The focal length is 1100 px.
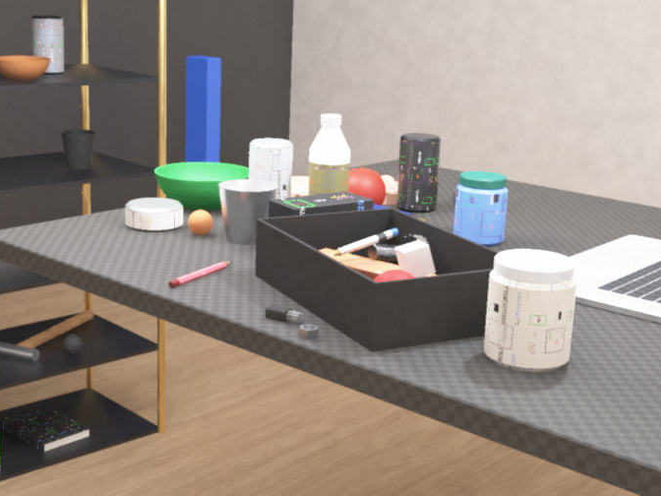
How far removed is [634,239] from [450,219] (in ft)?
0.947

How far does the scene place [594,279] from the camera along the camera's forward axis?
141.2 centimetres

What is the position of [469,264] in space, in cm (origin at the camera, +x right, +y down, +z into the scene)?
(16.7, 1.9, 132.0)

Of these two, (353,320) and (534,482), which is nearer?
(353,320)

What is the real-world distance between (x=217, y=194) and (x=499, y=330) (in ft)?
2.320

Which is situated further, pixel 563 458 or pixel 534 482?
pixel 534 482

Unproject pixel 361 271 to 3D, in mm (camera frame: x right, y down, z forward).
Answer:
(37, 27, 1300)

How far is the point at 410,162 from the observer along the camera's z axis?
5.812 feet

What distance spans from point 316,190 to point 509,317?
594 mm

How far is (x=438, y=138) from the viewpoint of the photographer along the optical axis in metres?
1.778

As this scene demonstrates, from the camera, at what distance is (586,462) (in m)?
0.955

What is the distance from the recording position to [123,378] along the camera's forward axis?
2905mm

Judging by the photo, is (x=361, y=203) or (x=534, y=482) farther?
(x=534, y=482)

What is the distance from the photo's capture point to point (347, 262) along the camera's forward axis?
132.6cm

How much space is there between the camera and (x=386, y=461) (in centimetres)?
249.7

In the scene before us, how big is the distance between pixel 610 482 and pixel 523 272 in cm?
23.4

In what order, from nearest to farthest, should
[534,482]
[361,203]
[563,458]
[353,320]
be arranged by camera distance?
1. [563,458]
2. [353,320]
3. [361,203]
4. [534,482]

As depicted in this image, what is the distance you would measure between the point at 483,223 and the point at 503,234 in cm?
4.4

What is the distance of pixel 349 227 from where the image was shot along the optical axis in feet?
4.751

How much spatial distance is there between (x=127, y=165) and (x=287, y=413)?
0.741 metres

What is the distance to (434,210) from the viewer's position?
1.810m

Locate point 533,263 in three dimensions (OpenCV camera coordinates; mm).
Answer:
(204, 15, 1108)

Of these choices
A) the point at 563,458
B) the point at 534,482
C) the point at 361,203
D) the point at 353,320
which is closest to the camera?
the point at 563,458
